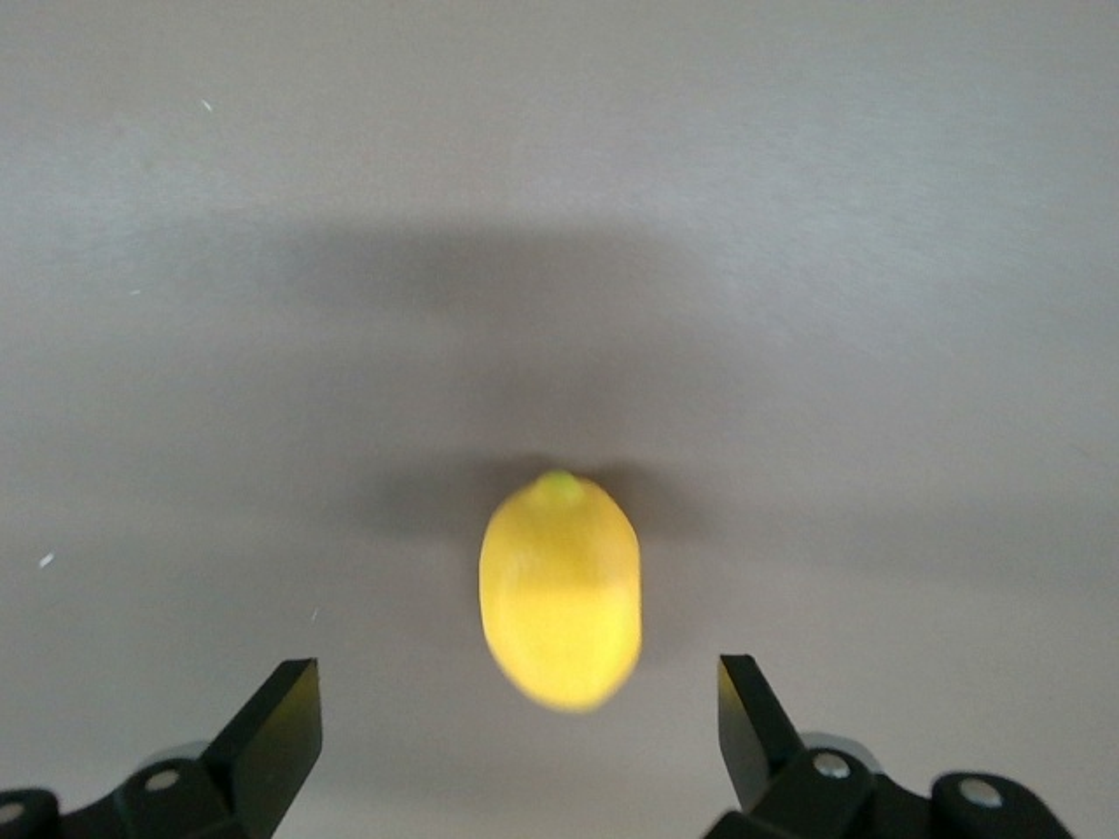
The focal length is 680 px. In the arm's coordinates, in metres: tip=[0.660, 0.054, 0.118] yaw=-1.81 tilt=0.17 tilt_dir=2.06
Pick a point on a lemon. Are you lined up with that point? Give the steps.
Lemon: at (562, 558)
Where the gripper would land: (554, 557)
Error right in the image ≈ 0.002 m
Error up in the image ≈ 0.000 m
Image right, in the arm's axes = (cos(yaw), sin(yaw)) = (cos(-1.81), sin(-1.81)) = (-0.237, -0.972)
Image up, in the arm's axes = (-sin(yaw), cos(yaw)) = (0.972, -0.237)
Move = error right × image right + error up × image up = 0.002 × (-0.237, -0.972) + 0.000 × (0.972, -0.237) = (0.000, -0.002) m
Target = tip + move = (0.660, 0.054) + (0.000, -0.002) = (0.660, 0.052) m
Distance to move = √(0.000² + (-0.002)²) = 0.002 m
Lined up (within 0.02 m)? 0.002 < 0.02, so yes
